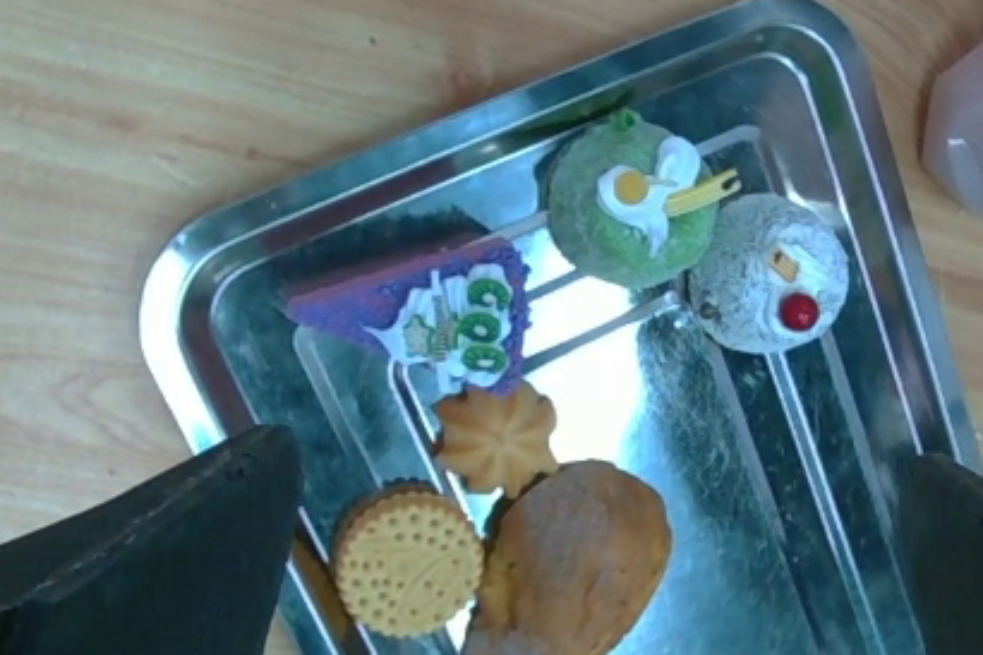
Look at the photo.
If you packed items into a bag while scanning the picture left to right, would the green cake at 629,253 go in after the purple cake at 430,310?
yes
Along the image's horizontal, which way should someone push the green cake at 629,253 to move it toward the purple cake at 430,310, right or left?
left
